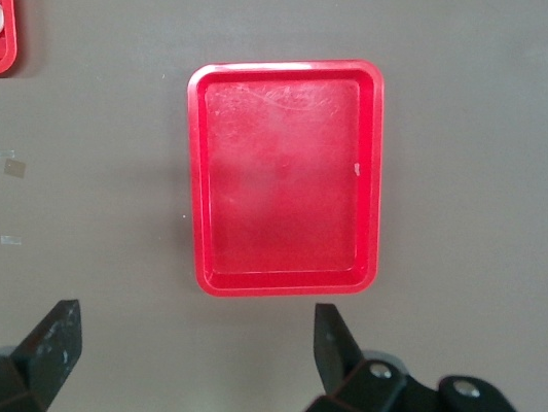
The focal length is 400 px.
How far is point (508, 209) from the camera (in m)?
0.59
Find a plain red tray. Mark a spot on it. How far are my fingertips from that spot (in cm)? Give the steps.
Where the fingertips would meet: at (201, 311), depth ≈ 16.4 cm
Plain red tray: at (285, 138), depth ≈ 57.1 cm
Forward = object depth − fingertip depth = 57.1 − 16.4 = 40.7 cm
Right of the fingertips ≈ 9.3 cm
Down from the fingertips ≈ -10.0 cm
Distance = √(forward² + right² + down²) = √(40.7² + 9.3² + (-10.0)²) = 42.9 cm
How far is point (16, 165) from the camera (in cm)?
58.3
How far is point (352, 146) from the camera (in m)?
0.57
